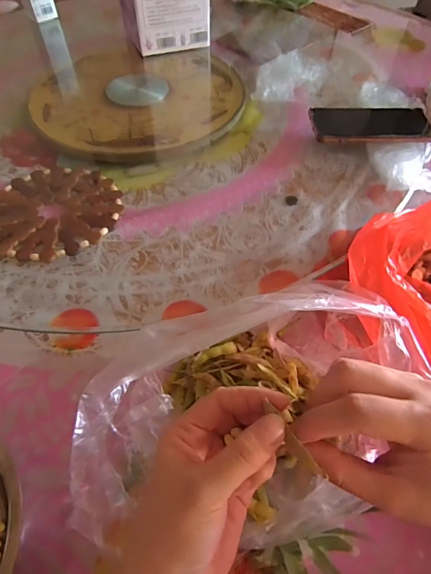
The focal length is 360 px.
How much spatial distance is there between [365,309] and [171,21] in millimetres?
588

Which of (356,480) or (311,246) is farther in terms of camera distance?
(311,246)

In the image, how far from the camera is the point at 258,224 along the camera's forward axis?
0.43m

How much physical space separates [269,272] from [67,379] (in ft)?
0.74

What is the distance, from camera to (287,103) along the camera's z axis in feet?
1.88

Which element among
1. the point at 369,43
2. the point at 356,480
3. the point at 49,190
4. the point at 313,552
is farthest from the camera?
the point at 369,43

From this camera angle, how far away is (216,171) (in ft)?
1.55

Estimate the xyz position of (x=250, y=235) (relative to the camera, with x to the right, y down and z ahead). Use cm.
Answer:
(4.1, -6.0, 42.4)

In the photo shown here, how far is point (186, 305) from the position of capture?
1.214 feet

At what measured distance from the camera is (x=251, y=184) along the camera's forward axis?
1.541 feet

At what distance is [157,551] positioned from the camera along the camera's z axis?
0.596 ft

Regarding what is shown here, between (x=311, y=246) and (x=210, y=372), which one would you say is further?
(x=311, y=246)

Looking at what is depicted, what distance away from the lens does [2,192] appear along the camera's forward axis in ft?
1.47

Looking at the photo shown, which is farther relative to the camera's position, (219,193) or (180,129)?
(180,129)

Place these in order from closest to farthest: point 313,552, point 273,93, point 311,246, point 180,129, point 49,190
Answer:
point 313,552 → point 311,246 → point 49,190 → point 180,129 → point 273,93

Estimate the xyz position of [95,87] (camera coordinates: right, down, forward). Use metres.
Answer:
(-0.191, -0.317, 0.574)

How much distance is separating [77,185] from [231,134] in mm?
223

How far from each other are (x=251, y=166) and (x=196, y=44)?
0.32 metres

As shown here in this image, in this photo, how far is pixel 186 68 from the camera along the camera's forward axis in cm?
62.1

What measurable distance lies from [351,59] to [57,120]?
20.91 inches

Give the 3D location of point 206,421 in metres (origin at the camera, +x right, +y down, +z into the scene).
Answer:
(-0.006, 0.082, 0.224)

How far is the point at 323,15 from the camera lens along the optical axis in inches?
31.10

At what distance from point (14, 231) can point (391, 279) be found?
39.0 centimetres
